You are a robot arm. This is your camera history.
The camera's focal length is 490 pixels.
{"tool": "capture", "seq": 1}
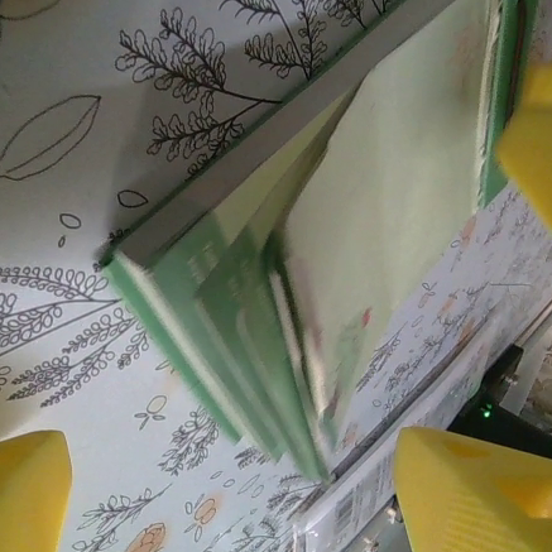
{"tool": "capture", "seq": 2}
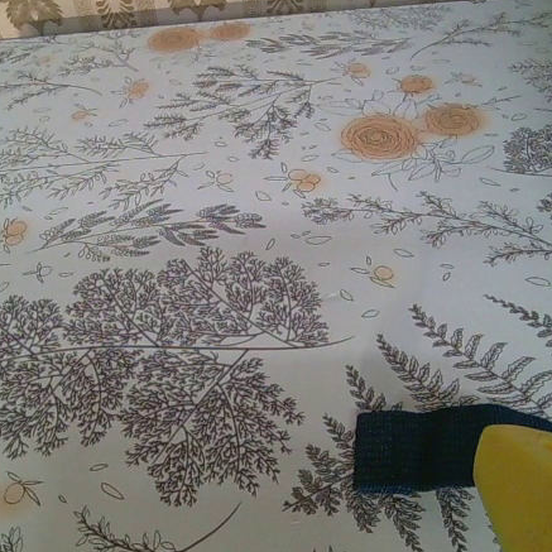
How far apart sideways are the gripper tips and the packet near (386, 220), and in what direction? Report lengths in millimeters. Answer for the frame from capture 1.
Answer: 43 right
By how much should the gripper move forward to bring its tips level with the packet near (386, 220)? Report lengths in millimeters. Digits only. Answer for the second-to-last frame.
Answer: 60
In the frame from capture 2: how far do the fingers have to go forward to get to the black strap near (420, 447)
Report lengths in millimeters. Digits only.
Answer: 42
